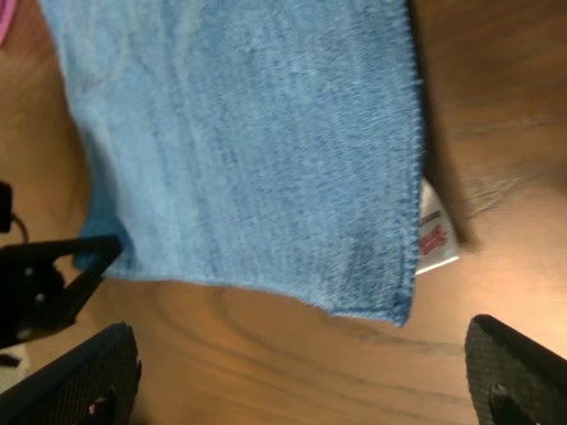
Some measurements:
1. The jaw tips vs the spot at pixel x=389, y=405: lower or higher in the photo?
higher
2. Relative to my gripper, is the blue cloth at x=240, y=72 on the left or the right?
left
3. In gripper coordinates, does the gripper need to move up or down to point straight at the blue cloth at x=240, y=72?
up
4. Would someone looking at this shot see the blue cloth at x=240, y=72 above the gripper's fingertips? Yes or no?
yes
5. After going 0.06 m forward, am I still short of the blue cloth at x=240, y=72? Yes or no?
yes
